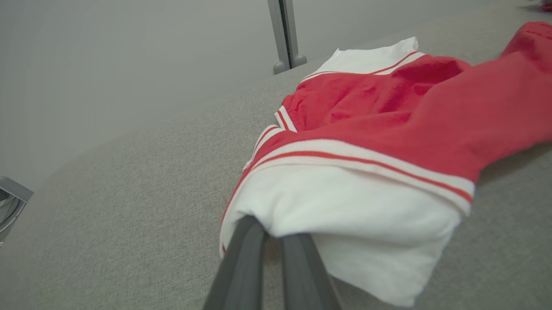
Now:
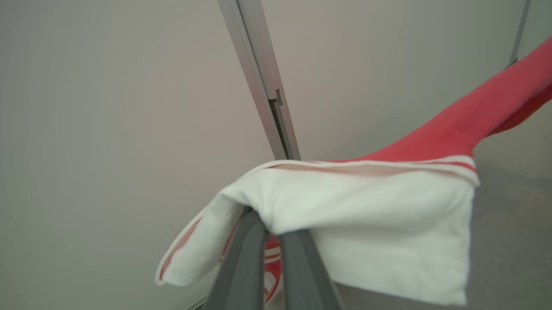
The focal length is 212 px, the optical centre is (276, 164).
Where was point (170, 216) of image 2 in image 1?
[191, 39]
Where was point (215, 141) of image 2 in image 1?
out of view
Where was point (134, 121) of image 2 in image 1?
out of view
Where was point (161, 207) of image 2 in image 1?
[185, 27]
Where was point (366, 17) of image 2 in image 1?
out of view
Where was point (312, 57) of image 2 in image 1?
out of view
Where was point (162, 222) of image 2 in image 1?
[185, 42]
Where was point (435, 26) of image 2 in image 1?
out of view
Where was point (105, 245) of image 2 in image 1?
[144, 47]
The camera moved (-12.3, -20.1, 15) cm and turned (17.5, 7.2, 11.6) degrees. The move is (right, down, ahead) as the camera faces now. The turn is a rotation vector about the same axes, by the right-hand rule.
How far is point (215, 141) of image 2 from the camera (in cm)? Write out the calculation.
Match in image 1: out of view, so can't triangulate
Estimated depth ≈ 41.0 cm
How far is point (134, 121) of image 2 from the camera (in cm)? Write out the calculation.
Match in image 1: out of view, so can't triangulate
Estimated depth ≈ 32.6 cm
